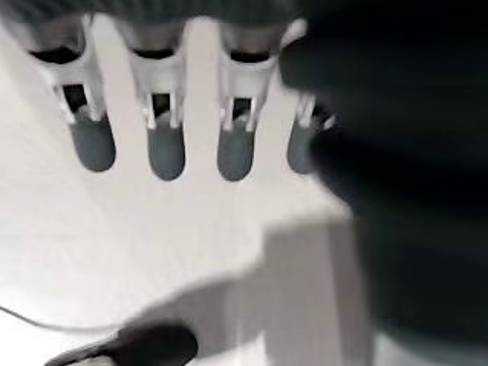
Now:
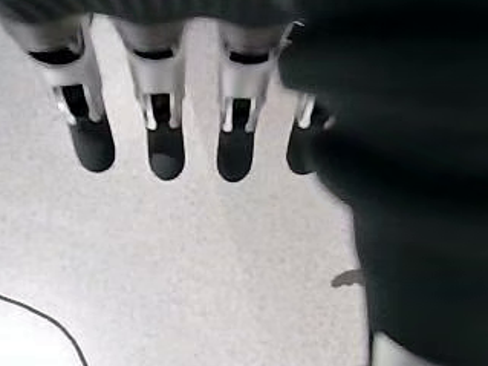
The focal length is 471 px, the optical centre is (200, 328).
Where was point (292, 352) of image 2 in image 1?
[171, 272]
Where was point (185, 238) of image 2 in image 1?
[29, 195]
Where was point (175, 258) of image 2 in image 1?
[26, 219]
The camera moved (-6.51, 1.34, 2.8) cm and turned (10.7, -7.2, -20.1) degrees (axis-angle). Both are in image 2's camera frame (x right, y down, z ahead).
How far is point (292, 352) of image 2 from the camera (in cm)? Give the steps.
Match in image 1: (171, 272)
Lens distortion: small
Without the rotation = (171, 272) rotated by (-10.7, 7.2, 20.1) degrees = (235, 362)
Disparity in x = 235 - 292 = -57 px
Pixels from centre = 235 - 200 = 35 px
Depth = (focal length * move right - pixels from centre * move ahead) / disparity = (471 * (-6.51) - 35 * 2.8) / (-57) = (-3066.21 - 98) / (-57) = -3164.21 / (-57) = 55.5 cm
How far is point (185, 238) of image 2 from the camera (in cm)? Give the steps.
Match in image 1: (29, 195)
Lens distortion: small
Without the rotation = (29, 195) rotated by (-10.7, 7.2, 20.1) degrees = (135, 251)
Disparity in x = 135 - 185 = -50 px
Pixels from centre = 135 - 200 = -65 px
Depth = (focal length * move right - pixels from centre * move ahead) / disparity = (471 * (-6.51) - (-65) * 2.8) / (-50) = (-3066.21 - (-182)) / (-50) = -2884.21 / (-50) = 57.7 cm
